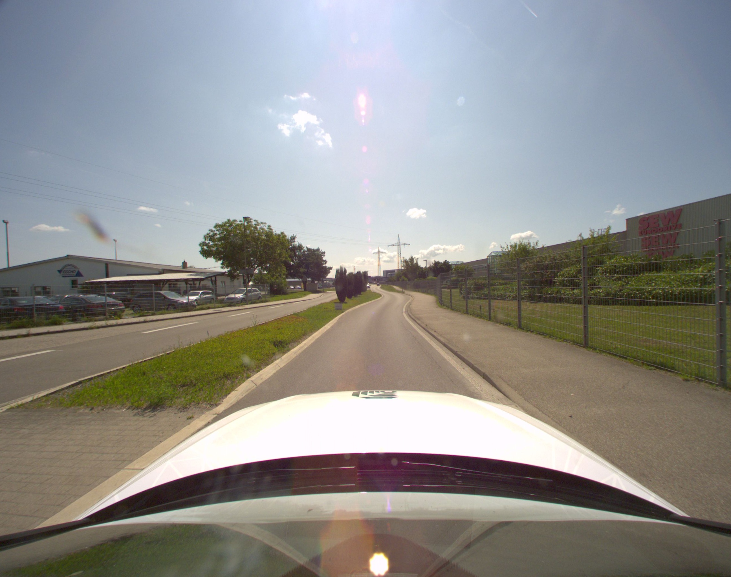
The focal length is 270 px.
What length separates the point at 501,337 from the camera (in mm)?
6881

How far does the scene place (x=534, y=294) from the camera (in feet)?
43.0

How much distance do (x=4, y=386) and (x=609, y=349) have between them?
10542 millimetres

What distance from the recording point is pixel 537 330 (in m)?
7.31

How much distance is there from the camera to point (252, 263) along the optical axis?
39034 millimetres

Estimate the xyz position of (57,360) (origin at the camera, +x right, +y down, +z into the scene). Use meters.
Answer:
(-7.07, 1.64, 6.17)

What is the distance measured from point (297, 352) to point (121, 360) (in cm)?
386

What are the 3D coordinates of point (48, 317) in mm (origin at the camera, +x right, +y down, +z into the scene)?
(-15352, 1426, 13030)

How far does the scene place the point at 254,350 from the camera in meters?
6.11

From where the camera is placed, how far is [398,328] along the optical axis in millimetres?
9948

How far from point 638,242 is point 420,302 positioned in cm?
5276

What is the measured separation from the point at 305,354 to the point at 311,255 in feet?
196

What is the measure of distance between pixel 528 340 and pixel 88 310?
20.0 metres

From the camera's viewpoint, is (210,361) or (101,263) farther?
(101,263)

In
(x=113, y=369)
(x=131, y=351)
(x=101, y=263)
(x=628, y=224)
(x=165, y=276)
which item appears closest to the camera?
(x=113, y=369)

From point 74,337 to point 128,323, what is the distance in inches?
168

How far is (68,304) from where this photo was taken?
13538mm

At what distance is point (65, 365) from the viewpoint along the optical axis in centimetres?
571

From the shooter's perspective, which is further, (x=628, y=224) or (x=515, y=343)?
(x=628, y=224)

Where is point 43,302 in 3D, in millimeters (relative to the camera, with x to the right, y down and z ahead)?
(-15257, 710, 12766)

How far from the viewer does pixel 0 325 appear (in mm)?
11783

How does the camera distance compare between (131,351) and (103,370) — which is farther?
(131,351)

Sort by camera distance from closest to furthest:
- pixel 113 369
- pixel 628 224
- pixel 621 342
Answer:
pixel 113 369 < pixel 621 342 < pixel 628 224
